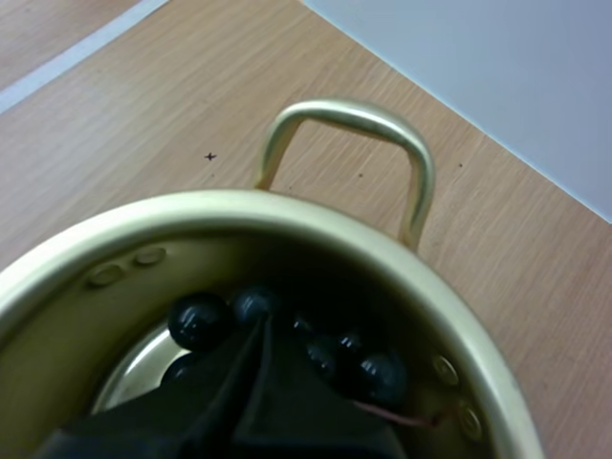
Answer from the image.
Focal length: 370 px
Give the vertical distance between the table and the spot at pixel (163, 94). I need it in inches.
Approx. 0.0 inches
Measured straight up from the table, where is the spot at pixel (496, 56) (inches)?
Approx. 0.0 inches
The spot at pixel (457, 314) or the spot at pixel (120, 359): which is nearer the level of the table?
The spot at pixel (120, 359)
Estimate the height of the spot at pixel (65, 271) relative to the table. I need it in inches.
Approx. 2.9 inches
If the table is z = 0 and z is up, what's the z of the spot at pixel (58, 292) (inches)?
Approx. 2.7 inches
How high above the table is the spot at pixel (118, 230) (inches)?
Approx. 3.0 inches
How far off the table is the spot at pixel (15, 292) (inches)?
Approx. 3.0 inches
